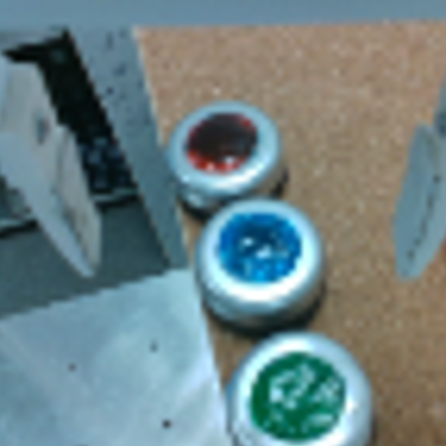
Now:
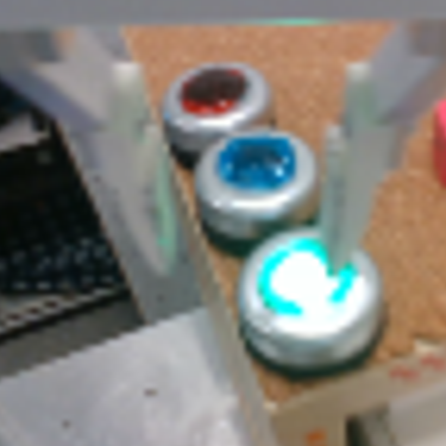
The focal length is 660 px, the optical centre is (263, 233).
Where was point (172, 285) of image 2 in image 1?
hidden
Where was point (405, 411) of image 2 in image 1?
out of view
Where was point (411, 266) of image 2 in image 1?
[407, 366]
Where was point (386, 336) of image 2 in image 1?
out of view
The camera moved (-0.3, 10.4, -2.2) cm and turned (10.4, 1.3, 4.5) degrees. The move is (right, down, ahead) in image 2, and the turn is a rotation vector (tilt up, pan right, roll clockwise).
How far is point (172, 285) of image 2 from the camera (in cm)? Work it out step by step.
Match in image 1: hidden, so can't triangulate
Estimated depth ≈ 163.2 cm
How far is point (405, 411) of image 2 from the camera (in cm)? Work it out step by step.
Match in image 1: out of view, so can't triangulate
Estimated depth ≈ 40.0 cm
